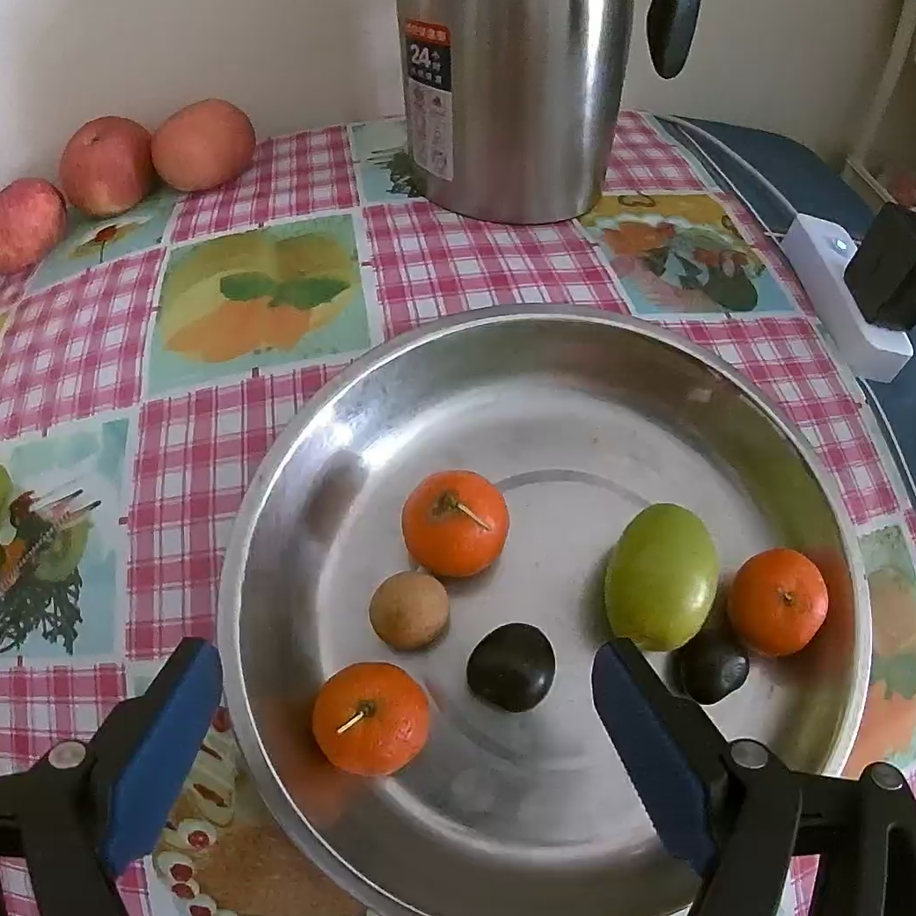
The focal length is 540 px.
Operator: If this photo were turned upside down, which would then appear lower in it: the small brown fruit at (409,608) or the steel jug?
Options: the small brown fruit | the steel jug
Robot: the steel jug
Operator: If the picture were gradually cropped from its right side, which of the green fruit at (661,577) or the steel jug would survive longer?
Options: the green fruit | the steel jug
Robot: the steel jug
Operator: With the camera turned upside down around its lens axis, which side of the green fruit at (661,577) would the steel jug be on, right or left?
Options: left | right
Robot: right
